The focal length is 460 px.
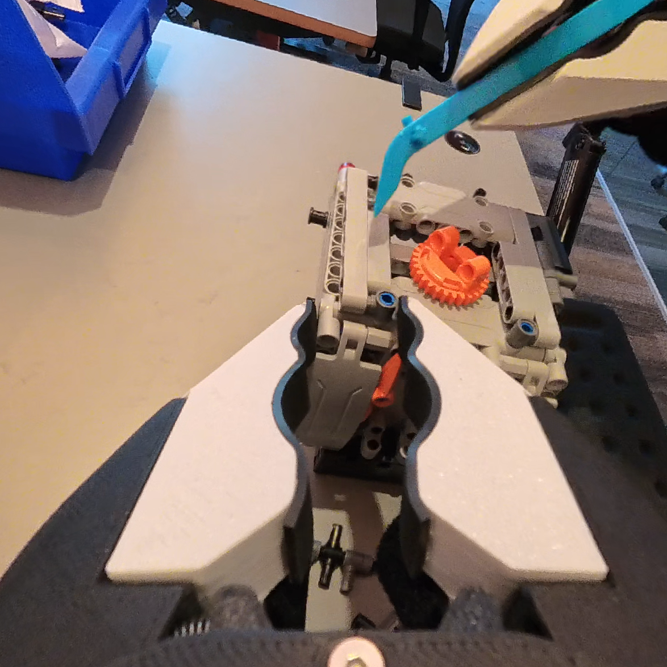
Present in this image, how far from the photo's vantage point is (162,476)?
0.077 meters

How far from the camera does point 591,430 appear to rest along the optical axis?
23.6 cm

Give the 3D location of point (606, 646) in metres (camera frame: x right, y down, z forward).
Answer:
(0.033, 0.038, 0.051)

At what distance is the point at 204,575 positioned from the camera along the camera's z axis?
62 mm

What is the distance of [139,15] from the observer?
0.321 metres

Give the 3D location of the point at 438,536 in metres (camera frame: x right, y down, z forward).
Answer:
(0.016, 0.031, 0.066)

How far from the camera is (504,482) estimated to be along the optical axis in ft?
0.238

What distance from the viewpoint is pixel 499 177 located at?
15.87 inches

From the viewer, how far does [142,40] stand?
336 millimetres

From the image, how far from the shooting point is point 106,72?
0.911 feet

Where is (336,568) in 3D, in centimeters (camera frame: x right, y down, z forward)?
(0.2, 10.0, 19.0)

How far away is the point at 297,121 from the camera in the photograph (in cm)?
38.4
